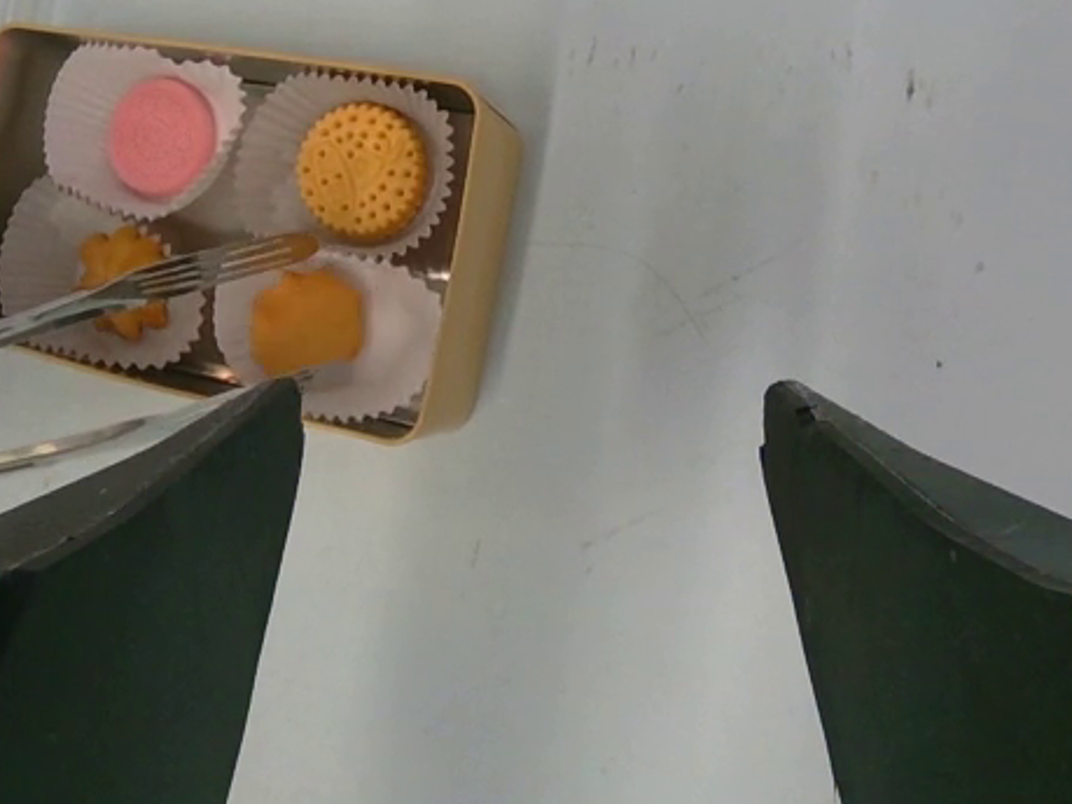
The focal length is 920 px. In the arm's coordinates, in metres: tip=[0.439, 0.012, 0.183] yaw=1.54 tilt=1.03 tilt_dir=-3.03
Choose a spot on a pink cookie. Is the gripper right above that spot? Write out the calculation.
Pink cookie: pixel (162, 136)
Going straight down, the gripper lands at: (647, 404)
Gap right in the image ≈ -0.179 m
Gap up in the image ≈ 0.102 m
Image right, in the arm's axes = (cos(yaw), sin(yaw)) = (cos(1.54), sin(1.54)) = (0.031, 1.000)
Image up, in the arm's axes = (-sin(yaw), cos(yaw)) = (-1.000, 0.031)
Move = gap right * image right + gap up * image up = -0.179 * (0.031, 1.000) + 0.102 * (-1.000, 0.031) = (-0.108, -0.176) m
New position = tip + move = (0.439, 0.012) + (-0.108, -0.176) = (0.331, -0.164) m
Length of the move = sqrt((-0.108)^2 + (-0.176)^2) = 0.206 m
Lined up (within 0.02 m)? 0.206 >= 0.02, so no
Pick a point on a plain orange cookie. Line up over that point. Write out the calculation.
Plain orange cookie: pixel (302, 319)
Going straight down, the gripper lands at: (647, 404)
Gap right in the image ≈ -0.117 m
Gap up in the image ≈ 0.030 m
Image right, in the arm's axes = (cos(yaw), sin(yaw)) = (cos(1.54), sin(1.54)) = (0.031, 1.000)
Image up, in the arm's axes = (-sin(yaw), cos(yaw)) = (-1.000, 0.031)
Move = gap right * image right + gap up * image up = -0.117 * (0.031, 1.000) + 0.030 * (-1.000, 0.031) = (-0.034, -0.116) m
New position = tip + move = (0.439, 0.012) + (-0.034, -0.116) = (0.405, -0.104) m
Length of the move = sqrt((-0.034)^2 + (-0.116)^2) = 0.121 m
Already lined up (within 0.02 m)? 0.121 >= 0.02, so no
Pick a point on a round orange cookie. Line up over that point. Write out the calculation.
Round orange cookie: pixel (360, 171)
Going straight down, the gripper lands at: (647, 404)
Gap right in the image ≈ -0.097 m
Gap up in the image ≈ 0.081 m
Image right, in the arm's axes = (cos(yaw), sin(yaw)) = (cos(1.54), sin(1.54)) = (0.031, 1.000)
Image up, in the arm's axes = (-sin(yaw), cos(yaw)) = (-1.000, 0.031)
Move = gap right * image right + gap up * image up = -0.097 * (0.031, 1.000) + 0.081 * (-1.000, 0.031) = (-0.084, -0.094) m
New position = tip + move = (0.439, 0.012) + (-0.084, -0.094) = (0.355, -0.082) m
Length of the move = sqrt((-0.084)^2 + (-0.094)^2) = 0.126 m
Already lined up (within 0.02 m)? 0.126 >= 0.02, so no
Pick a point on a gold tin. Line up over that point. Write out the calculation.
Gold tin: pixel (479, 232)
Going straight down, the gripper lands at: (647, 404)
Gap right in the image ≈ -0.050 m
Gap up in the image ≈ 0.054 m
Image right, in the arm's axes = (cos(yaw), sin(yaw)) = (cos(1.54), sin(1.54)) = (0.031, 1.000)
Image up, in the arm's axes = (-sin(yaw), cos(yaw)) = (-1.000, 0.031)
Move = gap right * image right + gap up * image up = -0.050 * (0.031, 1.000) + 0.054 * (-1.000, 0.031) = (-0.056, -0.048) m
New position = tip + move = (0.439, 0.012) + (-0.056, -0.048) = (0.383, -0.036) m
Length of the move = sqrt((-0.056)^2 + (-0.048)^2) = 0.074 m
Already lined up (within 0.02 m)? 0.074 >= 0.02, so no
